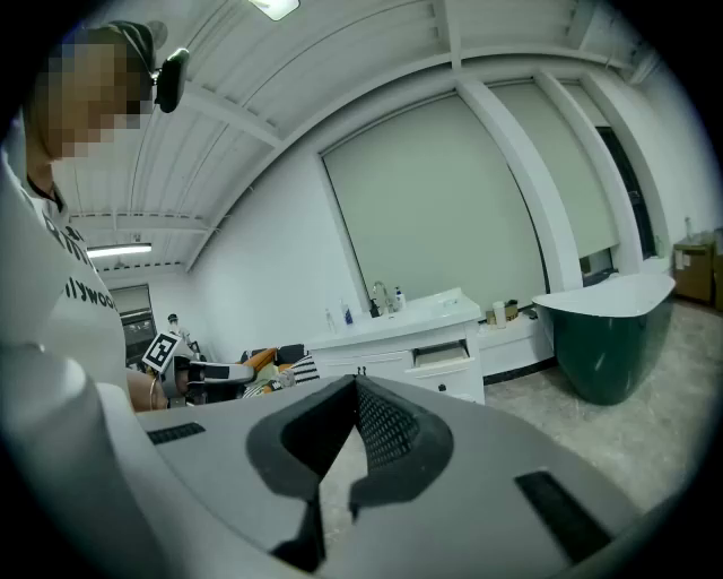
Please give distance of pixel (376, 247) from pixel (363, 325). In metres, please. 0.74 metres.
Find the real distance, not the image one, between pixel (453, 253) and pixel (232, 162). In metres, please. 2.56 metres.
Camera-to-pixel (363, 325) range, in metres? 1.14 metres.
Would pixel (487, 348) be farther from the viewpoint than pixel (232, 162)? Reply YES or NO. NO.
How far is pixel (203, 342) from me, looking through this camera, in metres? 3.13 metres.
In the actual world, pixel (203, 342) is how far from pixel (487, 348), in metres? 5.13 metres.
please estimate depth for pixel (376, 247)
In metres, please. 1.51 metres.
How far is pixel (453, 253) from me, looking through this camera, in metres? 1.28 metres.
